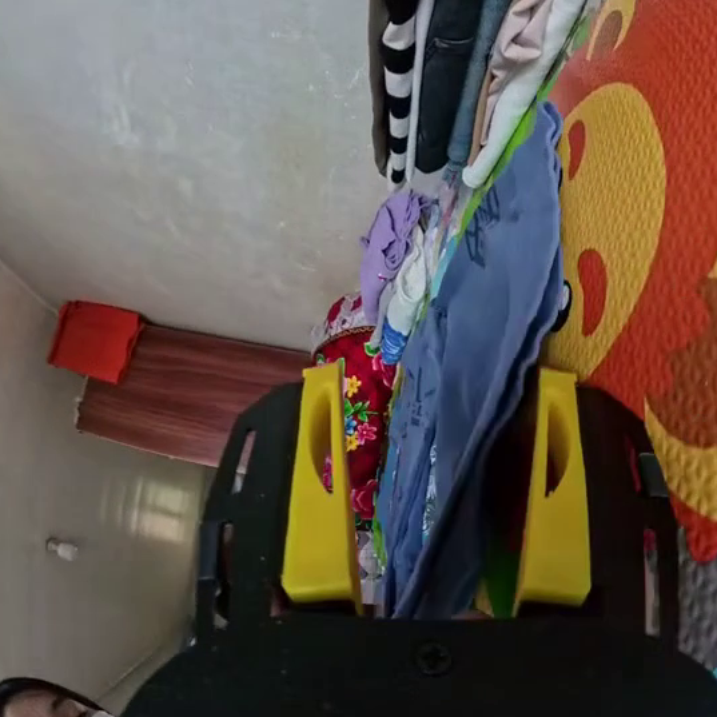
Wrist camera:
Can you estimate how far the point at column 148, row 92 is from the point at column 293, row 232? (in metres) Digits only.
Answer: 0.66
Can you estimate how far the point at column 179, row 297 is from the point at column 500, row 70? (in metres) Digits only.
Answer: 1.89
Can you estimate how far the point at column 184, row 242 is from the point at column 211, row 200? (in metres) Digits only.
Answer: 0.31
Depth to the point at column 148, row 92, please. (in metres) Digits only.
Answer: 0.78
From the camera's point of view, is the point at column 500, row 70 or the point at column 293, row 232 farther away?
Answer: point at column 293, row 232
Which is closest to the camera between the point at column 211, row 200 and the point at column 179, row 297?
Answer: point at column 211, row 200
Which sits in front relative to the camera, the point at column 184, row 242 or the point at column 235, row 212?
Answer: point at column 235, row 212
